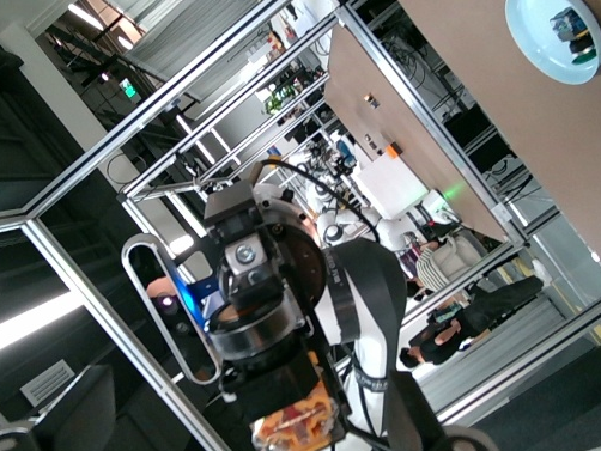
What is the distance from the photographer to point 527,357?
1257 millimetres

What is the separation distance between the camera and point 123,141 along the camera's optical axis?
122.9 centimetres

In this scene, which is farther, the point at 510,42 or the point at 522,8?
the point at 510,42

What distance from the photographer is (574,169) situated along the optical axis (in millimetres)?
996

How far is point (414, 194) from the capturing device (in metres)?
2.631

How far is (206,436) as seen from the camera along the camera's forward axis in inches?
52.60

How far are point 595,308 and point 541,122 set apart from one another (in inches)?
23.02

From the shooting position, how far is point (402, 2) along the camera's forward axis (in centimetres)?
117.0

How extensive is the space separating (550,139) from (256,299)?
998 mm

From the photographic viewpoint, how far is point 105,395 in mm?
143

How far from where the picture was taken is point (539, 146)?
3.496 ft

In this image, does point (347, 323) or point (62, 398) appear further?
point (347, 323)

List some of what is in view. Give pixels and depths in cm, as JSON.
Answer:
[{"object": "snack packet", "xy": [293, 426], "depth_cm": 18.9}]

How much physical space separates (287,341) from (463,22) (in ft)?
3.198

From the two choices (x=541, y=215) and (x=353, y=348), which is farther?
(x=541, y=215)

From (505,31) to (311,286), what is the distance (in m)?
0.768

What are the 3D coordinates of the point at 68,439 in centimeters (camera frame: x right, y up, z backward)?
(-6.0, -5.5, -11.8)

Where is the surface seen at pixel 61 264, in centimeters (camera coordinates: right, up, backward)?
(-66.3, -11.0, -126.1)
